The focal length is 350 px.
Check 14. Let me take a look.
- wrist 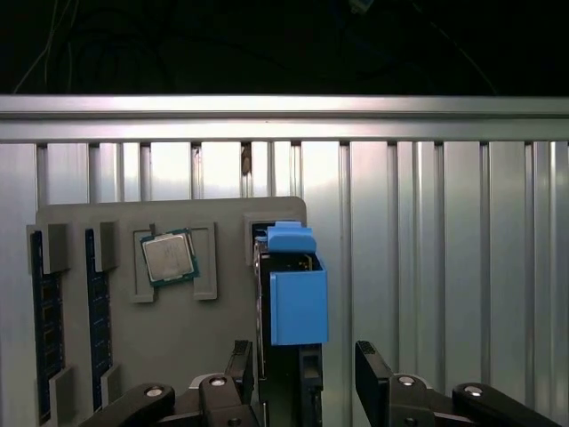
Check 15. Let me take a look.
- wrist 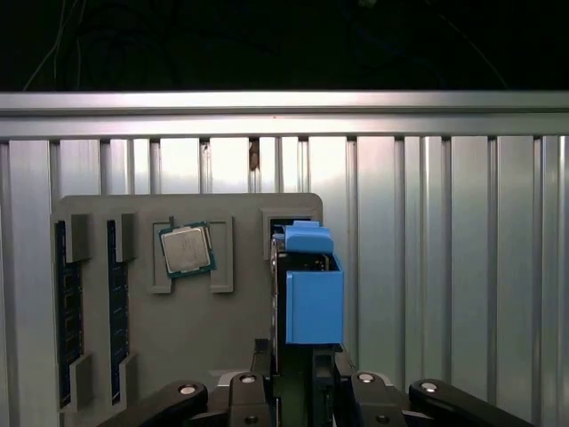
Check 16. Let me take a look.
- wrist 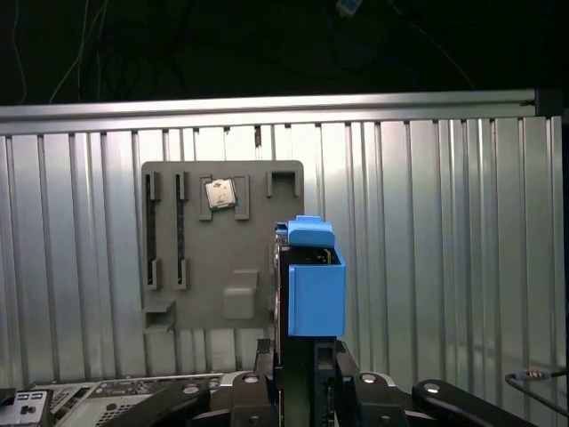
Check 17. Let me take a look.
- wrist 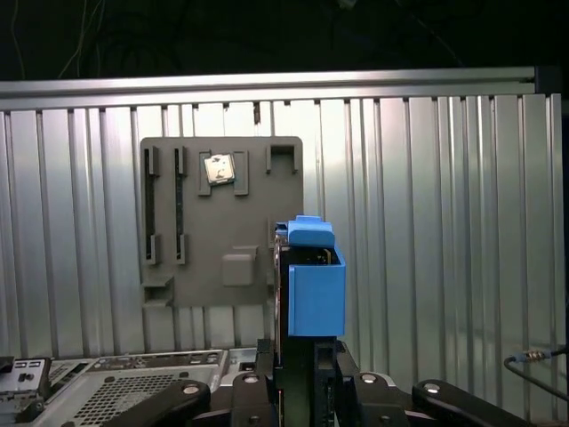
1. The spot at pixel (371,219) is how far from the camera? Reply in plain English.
By my estimate, the spot at pixel (371,219) is 47 cm from the camera.
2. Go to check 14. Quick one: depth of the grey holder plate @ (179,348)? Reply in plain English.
Measured from the camera, the grey holder plate @ (179,348) is 27 cm away.
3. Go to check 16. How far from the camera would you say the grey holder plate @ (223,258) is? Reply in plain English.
The camera sees the grey holder plate @ (223,258) at a depth of 45 cm.
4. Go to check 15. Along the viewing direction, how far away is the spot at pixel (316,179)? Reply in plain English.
By my estimate, the spot at pixel (316,179) is 29 cm from the camera.
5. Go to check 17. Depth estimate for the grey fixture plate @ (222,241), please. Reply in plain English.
The grey fixture plate @ (222,241) is at a depth of 45 cm.
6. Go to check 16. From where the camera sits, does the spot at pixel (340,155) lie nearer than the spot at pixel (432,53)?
Yes.
